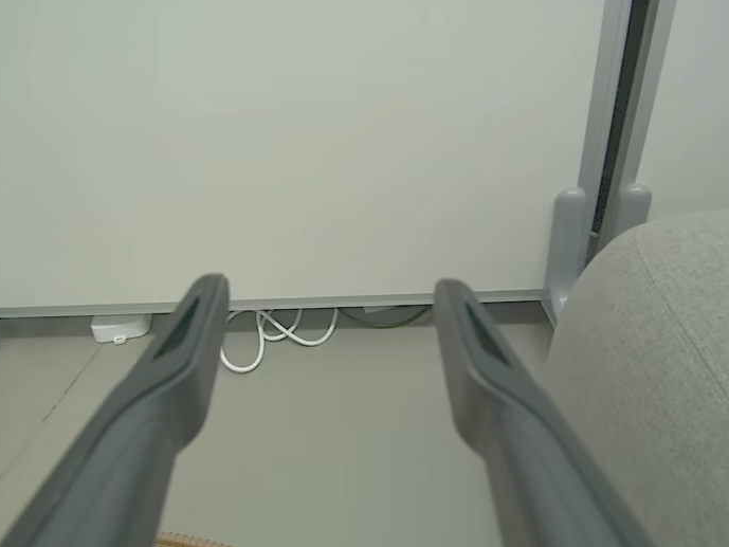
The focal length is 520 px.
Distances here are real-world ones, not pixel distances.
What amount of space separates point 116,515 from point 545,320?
2.827 feet

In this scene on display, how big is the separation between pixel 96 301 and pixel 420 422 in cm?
55.2

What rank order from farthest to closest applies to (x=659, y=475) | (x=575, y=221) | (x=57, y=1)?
(x=575, y=221)
(x=57, y=1)
(x=659, y=475)

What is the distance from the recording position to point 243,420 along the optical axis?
717 mm

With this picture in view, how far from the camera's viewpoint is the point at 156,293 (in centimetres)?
81.4

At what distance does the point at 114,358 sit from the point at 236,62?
0.523 meters

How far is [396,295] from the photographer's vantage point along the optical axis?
80.0 centimetres

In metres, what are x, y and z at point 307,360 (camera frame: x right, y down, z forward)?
(-0.090, 0.136, 0.813)

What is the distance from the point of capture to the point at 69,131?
668mm

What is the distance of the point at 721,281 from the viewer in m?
0.334

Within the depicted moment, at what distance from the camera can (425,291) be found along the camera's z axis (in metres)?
0.792

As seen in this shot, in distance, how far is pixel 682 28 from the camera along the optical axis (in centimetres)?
58.3

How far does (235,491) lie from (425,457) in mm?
237

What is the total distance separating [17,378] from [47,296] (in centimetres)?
14.1

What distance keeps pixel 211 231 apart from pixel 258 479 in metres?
0.349

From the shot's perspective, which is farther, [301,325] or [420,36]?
[301,325]

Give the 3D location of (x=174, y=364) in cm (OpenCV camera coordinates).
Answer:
(-3.0, 1.4, 8.0)

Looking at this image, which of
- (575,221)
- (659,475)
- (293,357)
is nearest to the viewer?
(659,475)

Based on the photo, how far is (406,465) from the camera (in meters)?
0.645

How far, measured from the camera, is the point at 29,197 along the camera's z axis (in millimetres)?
724

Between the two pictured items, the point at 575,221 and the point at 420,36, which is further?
the point at 575,221

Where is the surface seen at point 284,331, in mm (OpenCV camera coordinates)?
(-133, 96, 852)
